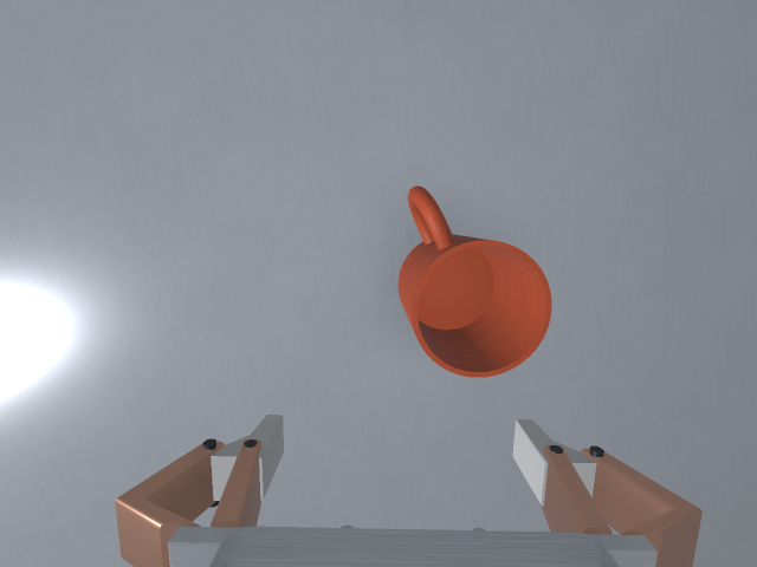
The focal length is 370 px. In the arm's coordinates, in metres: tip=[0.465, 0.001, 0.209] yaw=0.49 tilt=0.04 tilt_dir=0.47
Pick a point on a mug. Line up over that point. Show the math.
Mug: at (471, 297)
Where the gripper would land: (384, 346)
Offset right in the picture ~ 0.063 m
Offset up in the picture ~ 0.039 m
Picture right, in the arm's axes = (cos(yaw), sin(yaw)) = (cos(0.49), sin(0.49)) = (0.882, 0.471)
Picture up, in the arm's axes = (-sin(yaw), cos(yaw)) = (-0.471, 0.882)
Move = offset right * picture right + offset up * picture up = 0.063 * (0.882, 0.471) + 0.039 * (-0.471, 0.882) = (0.037, 0.064) m
New position = tip + move = (0.465, 0.001) + (0.037, 0.064) = (0.502, 0.065) m
Length of the move = sqrt(0.037**2 + 0.064**2) = 0.074 m
Lined up already (within 0.02 m)? 0.074 >= 0.02, so no
